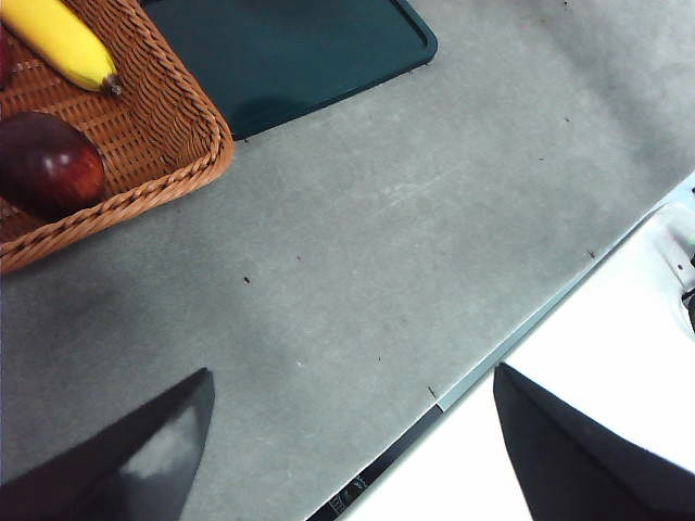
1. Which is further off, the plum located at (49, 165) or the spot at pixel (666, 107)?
It would be the spot at pixel (666, 107).
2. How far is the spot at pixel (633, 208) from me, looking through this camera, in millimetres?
Close to 511 mm.
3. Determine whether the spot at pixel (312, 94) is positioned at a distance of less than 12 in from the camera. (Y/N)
N
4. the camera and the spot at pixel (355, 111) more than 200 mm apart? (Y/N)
Y
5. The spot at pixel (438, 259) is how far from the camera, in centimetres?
Around 41.3 cm.
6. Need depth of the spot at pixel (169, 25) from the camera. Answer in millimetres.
Maybe 423 mm.
